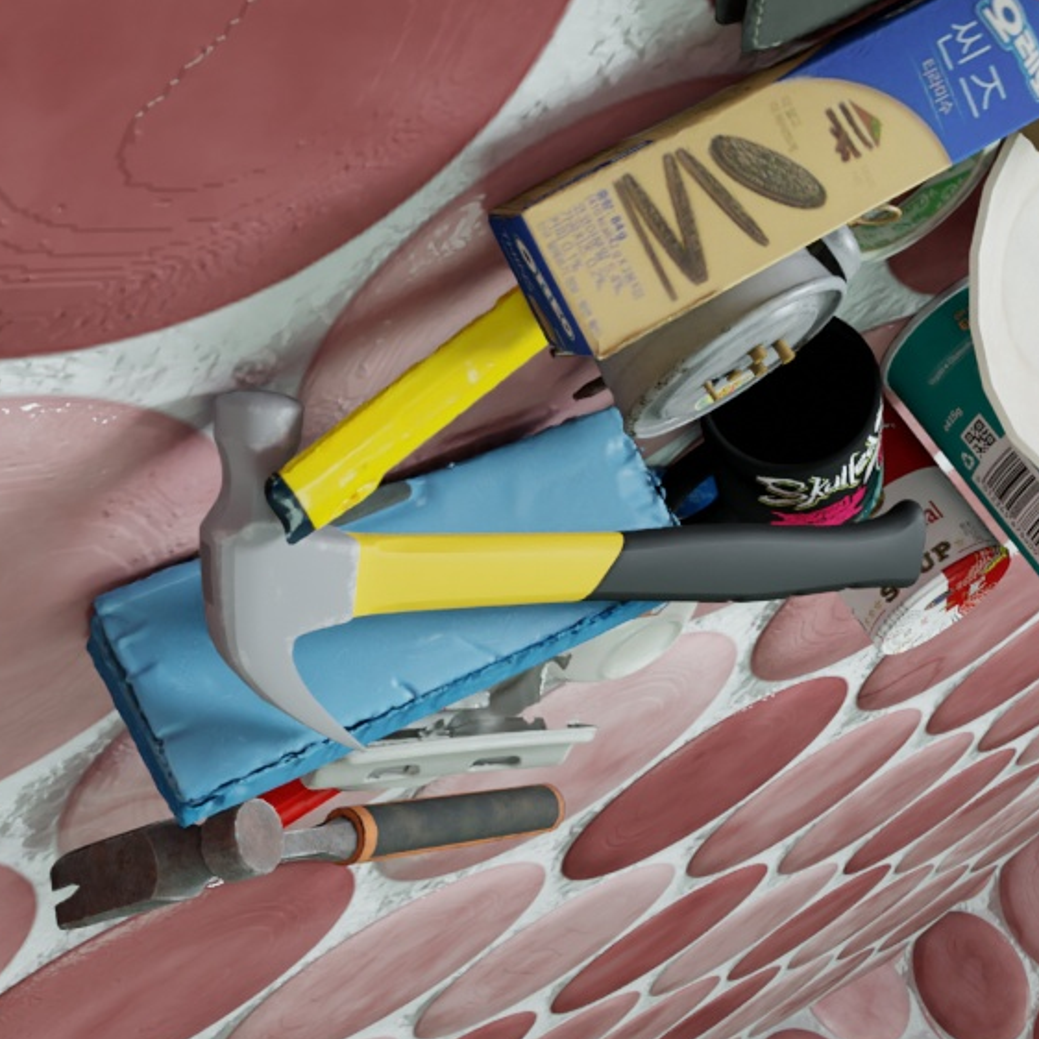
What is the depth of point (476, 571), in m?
0.654
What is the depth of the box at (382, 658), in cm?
67.2
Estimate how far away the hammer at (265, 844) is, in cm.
84.6
